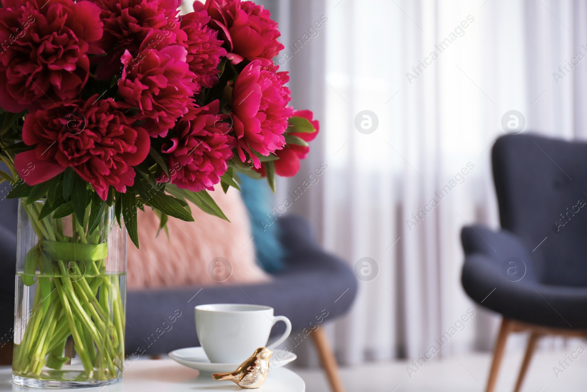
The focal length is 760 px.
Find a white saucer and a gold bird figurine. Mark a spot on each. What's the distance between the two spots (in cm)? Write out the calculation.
White saucer: at (208, 367), depth ≈ 94.9 cm
Gold bird figurine: at (249, 370), depth ≈ 90.4 cm
Difference in the image plane ≈ 5.5 cm
Depth difference = 94.9 − 90.4 = 4.5 cm
Distance = √(difference in the image plane² + depth difference²) = √(5.5² + 4.5²) = 7.1 cm
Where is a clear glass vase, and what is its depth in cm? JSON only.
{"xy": [69, 298], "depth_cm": 86.1}
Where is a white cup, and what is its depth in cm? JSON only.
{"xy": [235, 330], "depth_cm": 96.1}
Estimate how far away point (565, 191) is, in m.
2.34
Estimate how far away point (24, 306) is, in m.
0.88
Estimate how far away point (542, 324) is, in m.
1.75
